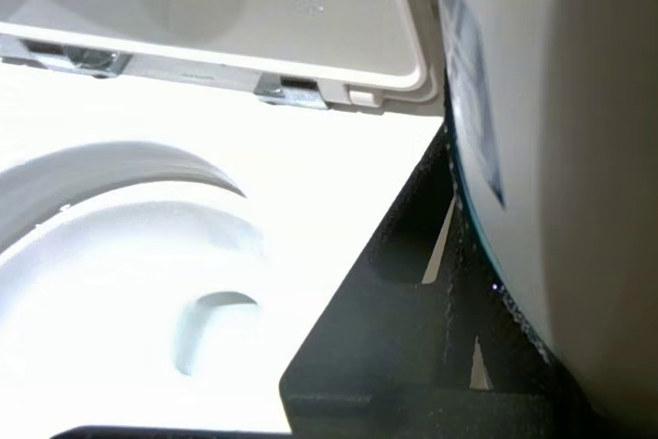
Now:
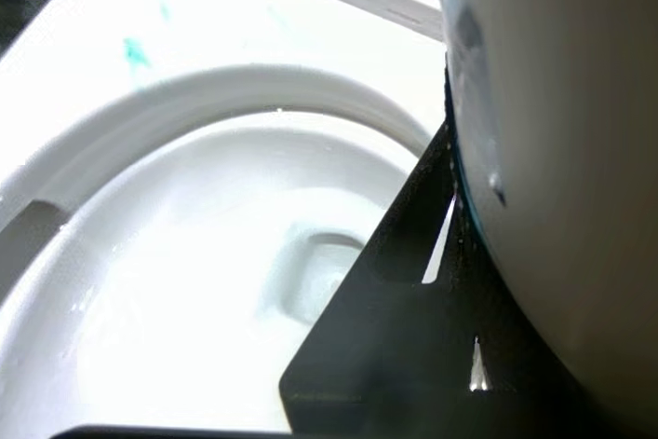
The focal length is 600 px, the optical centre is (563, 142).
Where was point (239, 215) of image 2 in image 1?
[116, 291]
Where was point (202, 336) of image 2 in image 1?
[94, 408]
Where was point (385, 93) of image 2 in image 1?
[183, 144]
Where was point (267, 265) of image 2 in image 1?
[157, 332]
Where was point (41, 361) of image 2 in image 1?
out of view
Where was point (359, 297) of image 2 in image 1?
on the gripper
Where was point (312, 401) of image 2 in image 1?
on the gripper
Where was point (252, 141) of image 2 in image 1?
[106, 220]
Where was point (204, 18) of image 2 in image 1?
[20, 120]
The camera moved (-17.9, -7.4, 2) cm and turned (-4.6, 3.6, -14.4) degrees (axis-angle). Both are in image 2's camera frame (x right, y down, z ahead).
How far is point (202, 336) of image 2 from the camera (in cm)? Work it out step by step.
Match in image 1: (94, 408)
Lens distortion: too large to triangulate
Estimated depth ~ 45.2 cm
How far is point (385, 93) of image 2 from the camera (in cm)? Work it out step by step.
Match in image 1: (183, 144)
Lens distortion: small
Corrected for the turn = (183, 144) rotated by (4.6, -3.6, 14.4) degrees = (143, -9)
Parallax in x = 143 - 385 = -242 px
Pixels from centre = 143 - 563 = -420 px
Depth = (focal length * move right - pixels from centre * move ahead) / parallax = (600 * (-17.9) - (-420) * 2) / (-242) = (-10740 - (-840)) / (-242) = -9900 / (-242) = 40.9 cm
